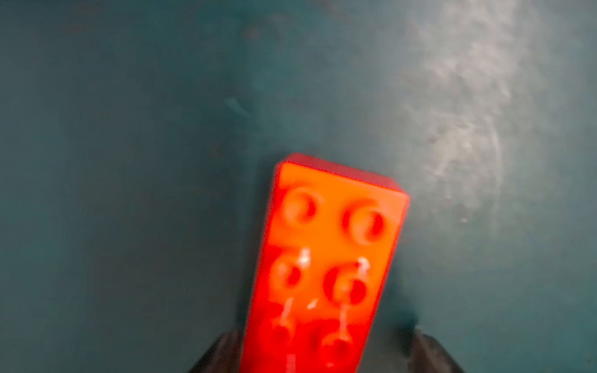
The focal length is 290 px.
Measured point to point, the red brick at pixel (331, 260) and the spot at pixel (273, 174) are 3 cm apart.
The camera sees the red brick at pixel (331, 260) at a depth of 7 cm.
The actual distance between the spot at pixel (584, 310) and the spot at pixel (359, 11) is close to 11 cm.
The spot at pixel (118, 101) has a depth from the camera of 9 cm.
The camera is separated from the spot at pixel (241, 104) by 8 cm.
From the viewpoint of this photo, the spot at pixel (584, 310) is 8 cm away.
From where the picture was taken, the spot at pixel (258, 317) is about 8 cm away.
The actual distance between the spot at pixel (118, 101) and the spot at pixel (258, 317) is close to 7 cm.
